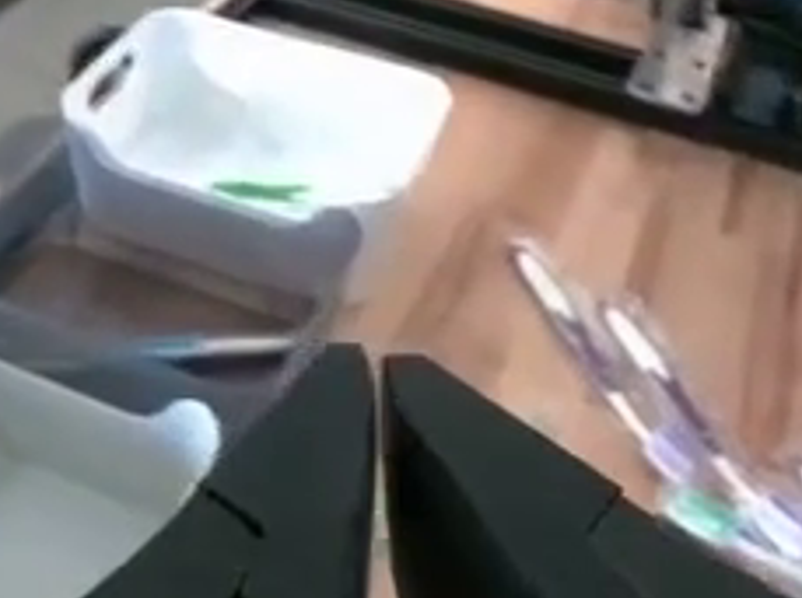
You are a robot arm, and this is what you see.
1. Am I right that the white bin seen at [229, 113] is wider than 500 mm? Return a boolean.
false
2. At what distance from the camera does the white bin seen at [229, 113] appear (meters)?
0.696 m
